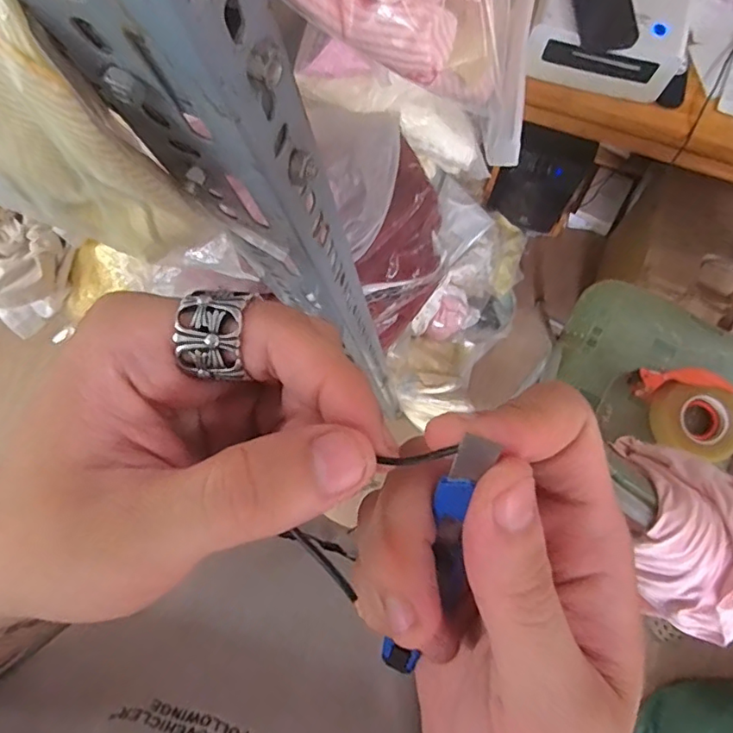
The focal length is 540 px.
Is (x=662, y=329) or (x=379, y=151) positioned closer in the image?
(x=379, y=151)

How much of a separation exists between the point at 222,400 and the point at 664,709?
58.86 inches

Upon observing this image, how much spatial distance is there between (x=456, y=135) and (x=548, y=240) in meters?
0.93

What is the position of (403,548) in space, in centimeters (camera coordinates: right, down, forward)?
(0.9, 4.5, 13.6)

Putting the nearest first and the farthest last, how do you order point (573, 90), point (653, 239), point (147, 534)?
point (147, 534)
point (573, 90)
point (653, 239)

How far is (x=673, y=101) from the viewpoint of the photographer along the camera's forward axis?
83.1 cm

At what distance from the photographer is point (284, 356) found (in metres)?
0.13

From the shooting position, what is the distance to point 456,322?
131.8 centimetres

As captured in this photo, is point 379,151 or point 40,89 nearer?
point 40,89

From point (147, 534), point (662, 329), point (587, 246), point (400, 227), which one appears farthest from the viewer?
point (587, 246)

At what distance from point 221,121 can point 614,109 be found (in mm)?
910

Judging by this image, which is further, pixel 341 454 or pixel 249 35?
pixel 249 35

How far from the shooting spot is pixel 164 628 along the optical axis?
12.67 inches

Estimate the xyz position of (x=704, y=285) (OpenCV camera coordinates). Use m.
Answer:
(0.784, -0.188, 1.225)

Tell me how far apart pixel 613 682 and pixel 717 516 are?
0.58 m

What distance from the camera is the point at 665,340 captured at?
3.325 ft

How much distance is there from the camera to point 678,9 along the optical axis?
745 mm

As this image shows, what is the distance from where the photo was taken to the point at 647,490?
63.6 cm

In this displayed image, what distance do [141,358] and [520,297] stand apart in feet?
4.88

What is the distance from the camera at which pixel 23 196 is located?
0.25 m

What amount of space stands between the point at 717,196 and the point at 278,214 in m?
1.24

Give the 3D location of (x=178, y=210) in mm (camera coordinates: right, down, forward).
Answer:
(-79, -66, 230)

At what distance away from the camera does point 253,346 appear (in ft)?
0.43
